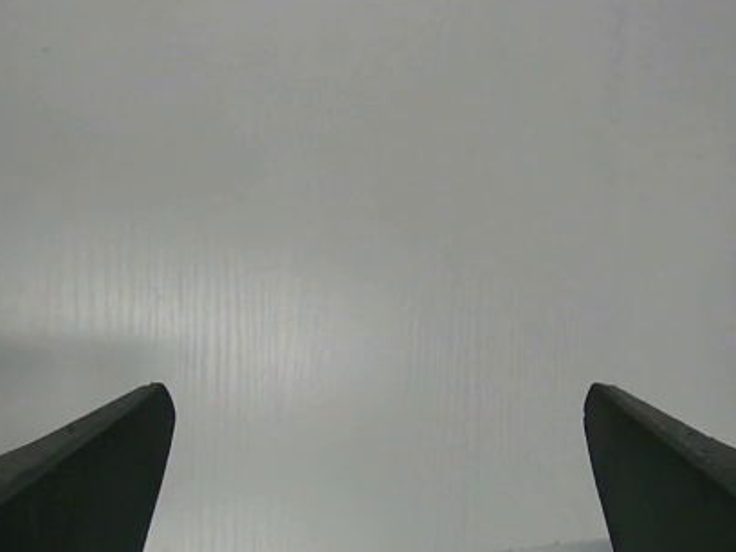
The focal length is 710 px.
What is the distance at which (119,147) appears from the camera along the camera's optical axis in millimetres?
312

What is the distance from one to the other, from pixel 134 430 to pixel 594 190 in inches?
14.74

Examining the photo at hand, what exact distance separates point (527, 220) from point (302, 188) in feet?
0.466

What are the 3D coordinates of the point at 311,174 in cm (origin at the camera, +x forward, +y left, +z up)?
(35.2, 3.0, 4.9)

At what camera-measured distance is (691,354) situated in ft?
1.595

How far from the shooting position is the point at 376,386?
0.365 meters

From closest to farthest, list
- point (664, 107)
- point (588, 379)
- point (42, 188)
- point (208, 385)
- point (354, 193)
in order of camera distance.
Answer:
point (42, 188), point (208, 385), point (354, 193), point (588, 379), point (664, 107)

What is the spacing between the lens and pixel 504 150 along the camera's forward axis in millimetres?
411

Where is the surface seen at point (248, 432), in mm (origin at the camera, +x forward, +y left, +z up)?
(333, 59, -75)

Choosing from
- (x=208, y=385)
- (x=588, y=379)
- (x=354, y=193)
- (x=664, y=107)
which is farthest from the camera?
(x=664, y=107)

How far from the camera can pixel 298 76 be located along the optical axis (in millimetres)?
352

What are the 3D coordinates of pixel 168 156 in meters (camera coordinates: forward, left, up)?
(0.321, 0.091, 0.053)

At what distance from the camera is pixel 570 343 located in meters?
0.430

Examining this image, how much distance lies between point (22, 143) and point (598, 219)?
322 mm

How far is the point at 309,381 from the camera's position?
1.141 feet

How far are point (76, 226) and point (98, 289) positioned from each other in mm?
28

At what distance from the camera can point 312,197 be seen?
352mm

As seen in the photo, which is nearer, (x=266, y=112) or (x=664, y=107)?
(x=266, y=112)

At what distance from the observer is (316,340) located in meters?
0.350

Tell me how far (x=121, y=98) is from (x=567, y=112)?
0.259 metres

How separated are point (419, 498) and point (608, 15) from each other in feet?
1.057

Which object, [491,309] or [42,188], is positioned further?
[491,309]
